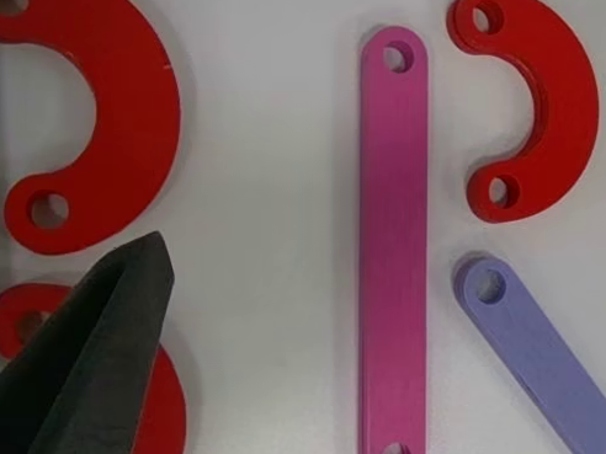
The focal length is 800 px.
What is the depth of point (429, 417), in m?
0.24
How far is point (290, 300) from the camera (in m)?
0.22
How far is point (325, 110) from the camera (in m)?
0.22
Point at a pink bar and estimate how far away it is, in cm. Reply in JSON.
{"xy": [395, 65], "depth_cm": 22.8}
